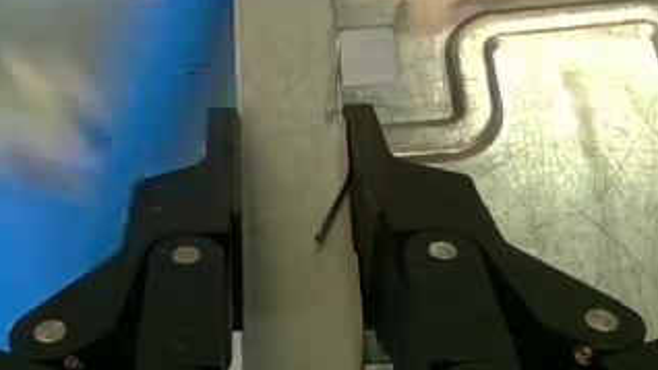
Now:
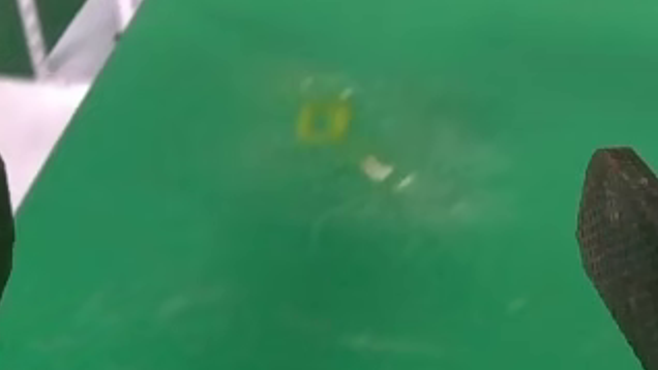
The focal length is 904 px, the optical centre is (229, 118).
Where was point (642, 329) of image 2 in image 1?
on the gripper
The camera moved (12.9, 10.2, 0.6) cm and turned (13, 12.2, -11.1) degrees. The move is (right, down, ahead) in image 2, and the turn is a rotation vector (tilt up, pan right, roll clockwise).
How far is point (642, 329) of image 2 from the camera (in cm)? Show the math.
Same point in image 1: it moves with the camera, so can't triangulate
Depth ≈ 13.4 cm
